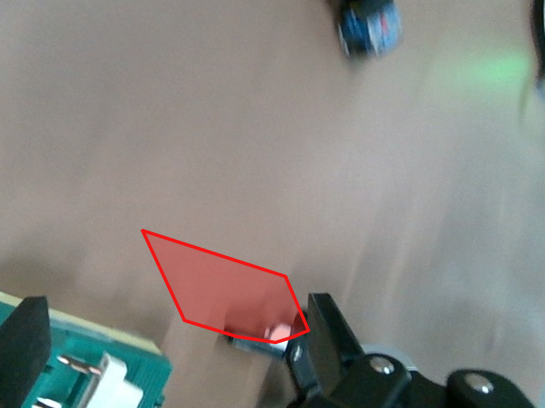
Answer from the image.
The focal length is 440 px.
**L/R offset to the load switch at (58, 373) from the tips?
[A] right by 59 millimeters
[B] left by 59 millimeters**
B

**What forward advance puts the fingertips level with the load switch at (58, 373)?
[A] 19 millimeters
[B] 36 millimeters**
B

